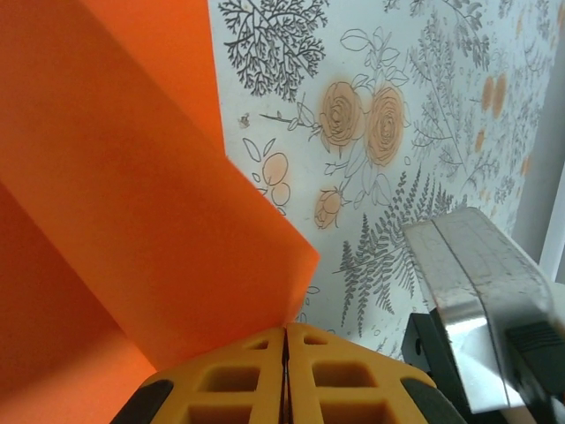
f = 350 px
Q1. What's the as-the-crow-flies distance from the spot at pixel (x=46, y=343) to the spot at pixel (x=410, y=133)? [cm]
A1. about 18.9 centimeters

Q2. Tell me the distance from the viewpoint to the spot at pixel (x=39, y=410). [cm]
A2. about 8.0 centimeters

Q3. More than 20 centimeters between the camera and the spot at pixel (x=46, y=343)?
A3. no

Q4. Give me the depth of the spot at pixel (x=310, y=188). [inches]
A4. about 5.5 inches

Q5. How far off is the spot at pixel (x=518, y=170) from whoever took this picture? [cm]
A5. about 46.1 centimeters

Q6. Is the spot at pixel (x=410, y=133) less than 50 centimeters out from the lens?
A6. yes

